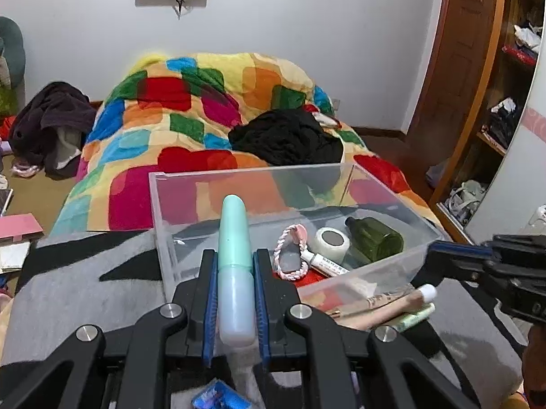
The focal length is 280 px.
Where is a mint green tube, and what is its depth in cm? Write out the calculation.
Pixel: (236, 282)
Opposite edges: (217, 271), (252, 270)
Size in pixels = sqrt((252 - 217)^2 + (271 - 270)^2) = 35 px
Actual size: about 1.3 cm
Depth = focal length * actual size / size in pixels = 280 * 1.3 / 35 = 10.4 cm
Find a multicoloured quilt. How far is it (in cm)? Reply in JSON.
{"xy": [168, 118], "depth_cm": 70.1}
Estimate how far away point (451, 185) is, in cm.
126.5
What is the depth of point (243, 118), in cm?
87.1
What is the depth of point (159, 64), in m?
0.818
